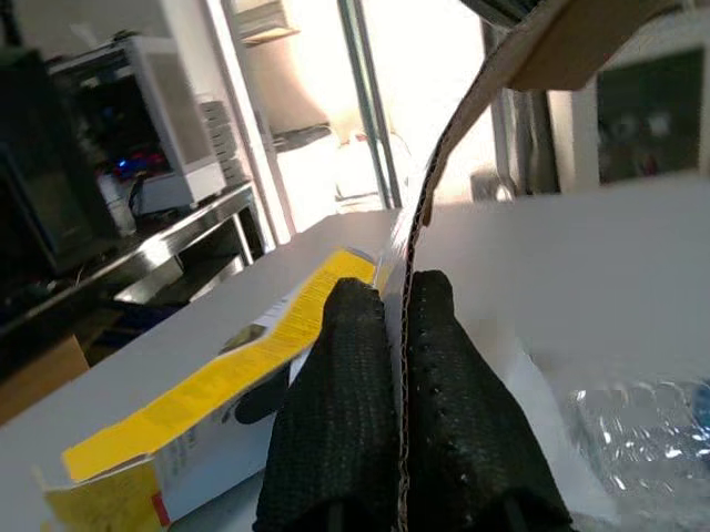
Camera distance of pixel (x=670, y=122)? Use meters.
1.070 m
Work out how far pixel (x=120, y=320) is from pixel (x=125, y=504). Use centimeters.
85.9 cm
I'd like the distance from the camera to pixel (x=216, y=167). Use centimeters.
125.6 cm
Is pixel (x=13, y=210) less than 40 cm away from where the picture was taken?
no
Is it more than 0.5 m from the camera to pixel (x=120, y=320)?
yes
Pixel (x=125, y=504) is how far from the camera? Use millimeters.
202 mm
